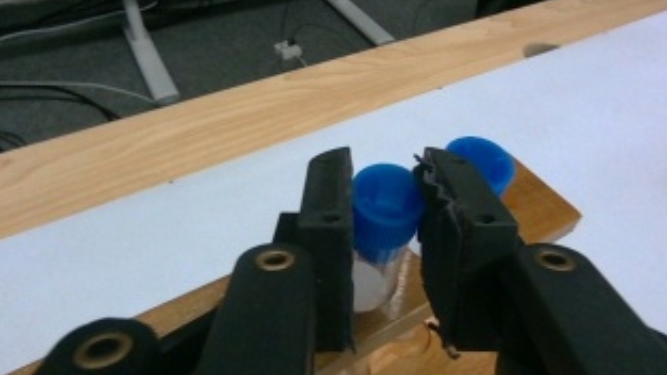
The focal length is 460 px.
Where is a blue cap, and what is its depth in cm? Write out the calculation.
Pixel: (489, 156)
Edge pixels: (463, 138), (510, 181)
Span in pixels = √((510 − 463)² + (181 − 138)²) = 64 px
Real span ≈ 1.3 cm
Depth = focal length × real span / span in pixels = 460 × 1.3 / 64 = 9.3 cm
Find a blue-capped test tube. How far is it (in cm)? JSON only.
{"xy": [388, 205], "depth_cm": 8.9}
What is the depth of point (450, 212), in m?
0.077
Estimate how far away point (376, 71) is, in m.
0.388
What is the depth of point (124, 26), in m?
1.550
